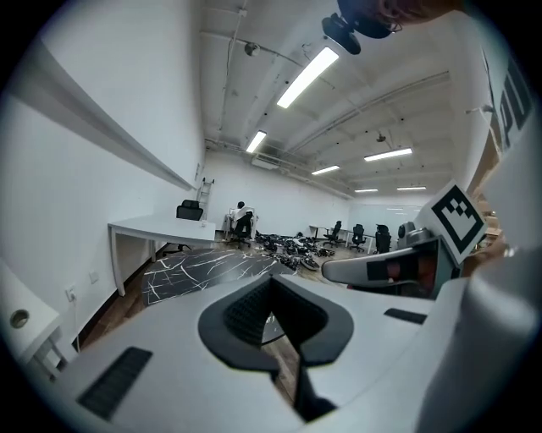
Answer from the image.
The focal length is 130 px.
Q1. Camera distance of point (185, 200)?
A1. ~224 centimetres

Q2. Estimate how far from the lens point (164, 142) is.
A2. ~119 centimetres

Q3. camera to point (329, 115) distance pls
A3. ~237 centimetres

